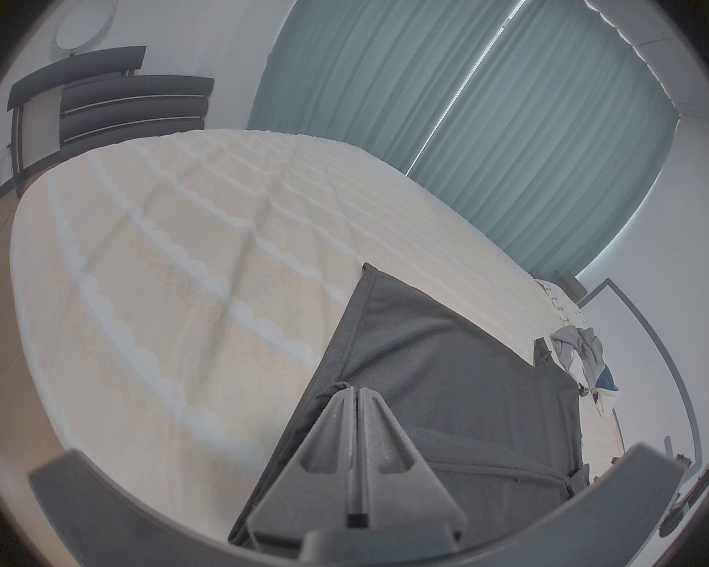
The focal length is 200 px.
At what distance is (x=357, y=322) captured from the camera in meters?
0.185

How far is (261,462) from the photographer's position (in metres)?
0.085

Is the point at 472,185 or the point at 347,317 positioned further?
the point at 472,185

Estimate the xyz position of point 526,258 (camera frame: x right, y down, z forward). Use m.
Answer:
(1.427, -0.214, 1.384)

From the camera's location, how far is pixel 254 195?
0.830ft

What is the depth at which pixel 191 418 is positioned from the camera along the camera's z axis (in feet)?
0.267

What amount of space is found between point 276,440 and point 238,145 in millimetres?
506

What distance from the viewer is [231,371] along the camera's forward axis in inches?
4.40

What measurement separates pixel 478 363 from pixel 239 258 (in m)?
0.290

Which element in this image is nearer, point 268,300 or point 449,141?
point 268,300

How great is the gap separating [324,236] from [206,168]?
22.0cm

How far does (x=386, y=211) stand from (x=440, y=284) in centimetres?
21.8

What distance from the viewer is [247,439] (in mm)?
90

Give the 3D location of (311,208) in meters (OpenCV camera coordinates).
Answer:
(-0.066, -0.114, 0.298)

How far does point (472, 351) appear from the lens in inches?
9.09

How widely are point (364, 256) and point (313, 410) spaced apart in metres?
0.199

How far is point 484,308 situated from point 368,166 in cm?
73.8

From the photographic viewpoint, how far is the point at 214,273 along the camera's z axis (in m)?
0.148

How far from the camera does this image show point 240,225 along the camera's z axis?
19.9 cm

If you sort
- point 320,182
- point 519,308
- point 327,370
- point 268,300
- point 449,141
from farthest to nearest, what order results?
point 449,141
point 519,308
point 320,182
point 268,300
point 327,370

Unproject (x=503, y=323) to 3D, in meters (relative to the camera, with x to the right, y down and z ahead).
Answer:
(0.310, 0.082, 0.362)

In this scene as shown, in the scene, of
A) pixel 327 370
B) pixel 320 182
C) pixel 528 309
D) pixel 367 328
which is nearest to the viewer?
pixel 327 370

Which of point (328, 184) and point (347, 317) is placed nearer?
point (347, 317)
